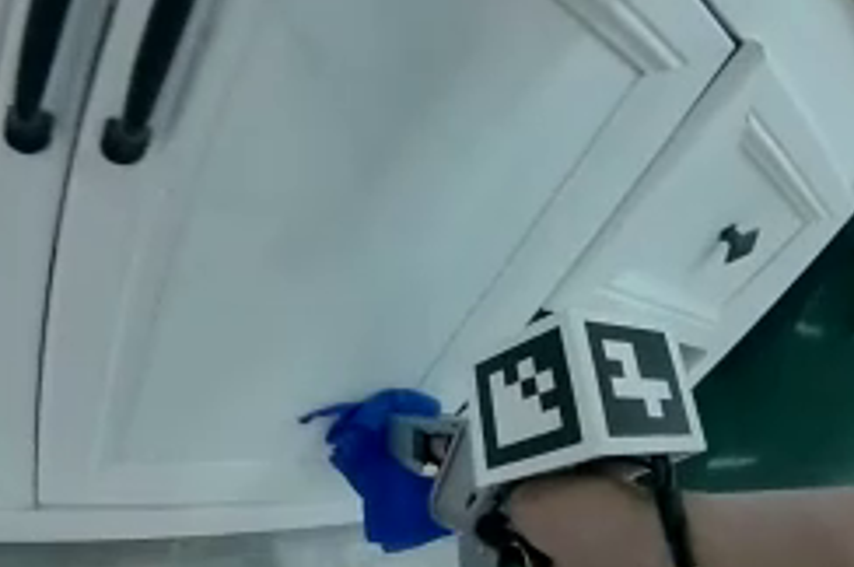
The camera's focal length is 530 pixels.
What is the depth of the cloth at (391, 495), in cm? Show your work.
True size ≈ 10.8 cm
Edges: (366, 400), (406, 552)
Apparent size = √((406 − 366)² + (552 − 400)²) = 157 px
Depth = focal length × true size / apparent size = 530 × 10.8 / 157 = 36.5 cm
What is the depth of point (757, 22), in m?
0.266
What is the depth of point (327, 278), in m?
0.283
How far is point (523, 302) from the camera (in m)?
0.362
